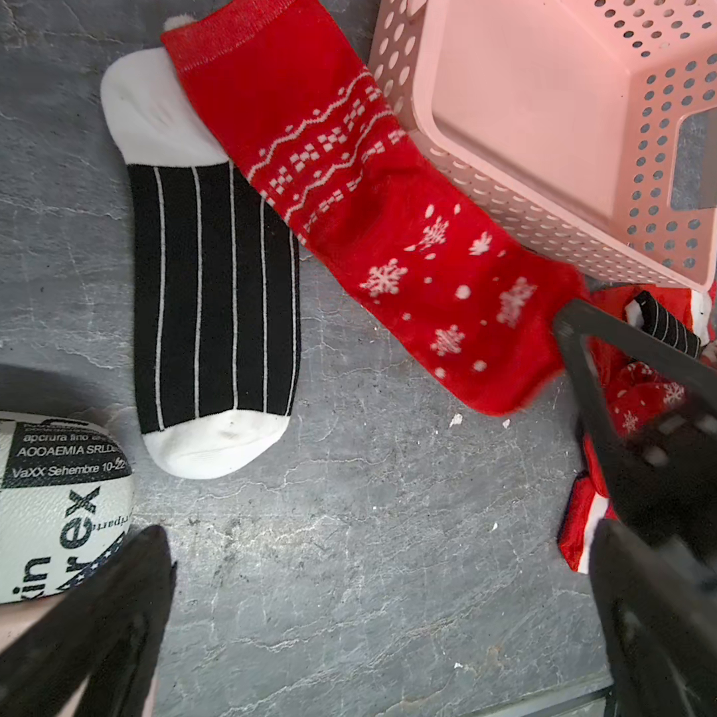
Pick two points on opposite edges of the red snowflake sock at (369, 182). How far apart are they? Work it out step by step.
Actual size ≈ 21.3 cm
Opposite edges: (212, 14), (550, 376)
Apparent size = √((550 − 212)² + (376 − 14)²) = 495 px
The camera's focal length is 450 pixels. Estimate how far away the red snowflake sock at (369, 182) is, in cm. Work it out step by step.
Depth = focal length × actual size / apparent size = 450 × 21.3 / 495 = 19.4 cm
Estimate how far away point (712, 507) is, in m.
0.14
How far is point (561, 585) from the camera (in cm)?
38.1
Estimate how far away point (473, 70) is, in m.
0.31
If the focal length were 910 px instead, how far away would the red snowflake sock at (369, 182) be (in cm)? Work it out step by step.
Depth = focal length × actual size / apparent size = 910 × 21.3 / 495 = 39.2 cm
